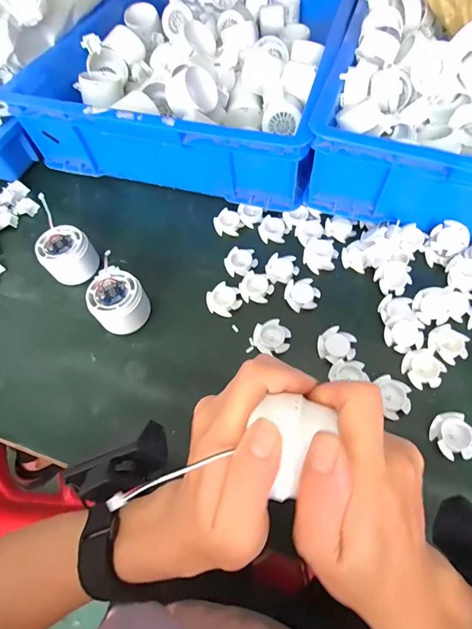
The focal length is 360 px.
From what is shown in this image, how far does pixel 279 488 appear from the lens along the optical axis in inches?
7.20

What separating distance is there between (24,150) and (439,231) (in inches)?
23.43

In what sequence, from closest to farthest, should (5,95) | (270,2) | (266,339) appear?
(266,339) → (5,95) → (270,2)

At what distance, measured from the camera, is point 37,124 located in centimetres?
49.5

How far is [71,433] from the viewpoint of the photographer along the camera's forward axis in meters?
0.385

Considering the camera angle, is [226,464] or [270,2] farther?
[270,2]

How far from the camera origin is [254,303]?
1.424 ft

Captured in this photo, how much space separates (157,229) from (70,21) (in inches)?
14.16

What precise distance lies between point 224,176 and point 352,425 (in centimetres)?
38.7

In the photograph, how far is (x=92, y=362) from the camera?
411 millimetres

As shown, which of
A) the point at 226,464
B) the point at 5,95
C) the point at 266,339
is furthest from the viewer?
the point at 5,95

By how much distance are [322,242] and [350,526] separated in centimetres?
33.5

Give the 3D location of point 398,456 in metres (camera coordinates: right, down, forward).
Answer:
(0.081, 0.070, 0.180)

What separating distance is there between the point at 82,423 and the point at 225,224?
291mm

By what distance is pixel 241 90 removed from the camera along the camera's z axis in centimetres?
53.0

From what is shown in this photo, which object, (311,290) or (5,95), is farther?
(5,95)

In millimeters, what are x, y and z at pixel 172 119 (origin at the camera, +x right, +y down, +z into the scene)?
(-75, -232, 412)

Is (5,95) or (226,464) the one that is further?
(5,95)

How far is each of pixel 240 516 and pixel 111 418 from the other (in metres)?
0.257

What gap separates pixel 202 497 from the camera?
183 mm

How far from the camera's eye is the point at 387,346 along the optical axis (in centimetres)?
38.7

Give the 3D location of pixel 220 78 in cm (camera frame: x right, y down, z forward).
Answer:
(-2.3, -35.8, 51.6)

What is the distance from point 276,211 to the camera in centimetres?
48.0
